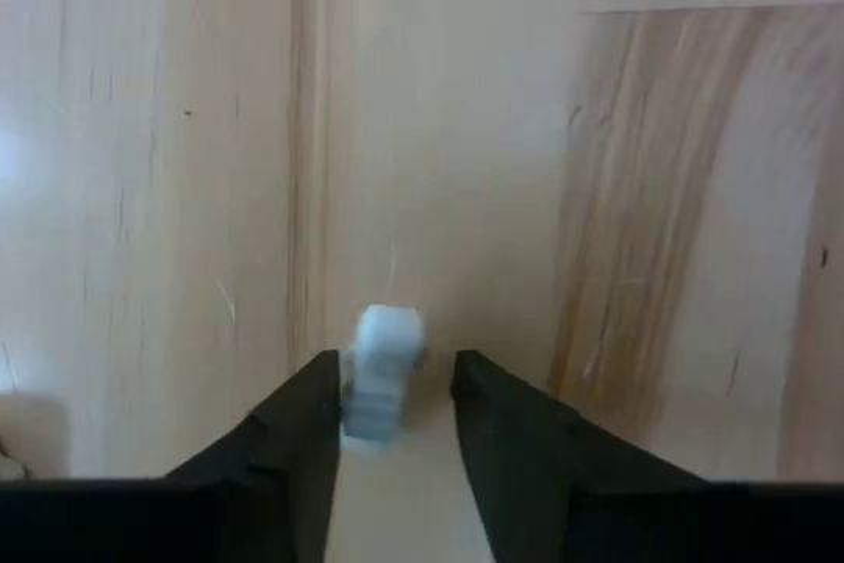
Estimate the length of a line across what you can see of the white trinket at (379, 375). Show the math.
Physical size ≈ 3.0 cm
Edges: (360, 442), (399, 307)
Size in pixels = √((399 - 360)² + (442 - 307)²) = 141 px
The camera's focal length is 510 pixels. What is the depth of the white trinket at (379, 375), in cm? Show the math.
Depth = focal length · physical size / size in pixels = 510 · 3.0 / 141 = 10.9 cm
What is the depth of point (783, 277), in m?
0.09
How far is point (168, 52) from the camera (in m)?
0.11
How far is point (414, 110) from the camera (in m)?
0.10
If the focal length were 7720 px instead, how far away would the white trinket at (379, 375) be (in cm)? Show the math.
Depth = focal length · physical size / size in pixels = 7720 · 3.0 / 141 = 164.3 cm
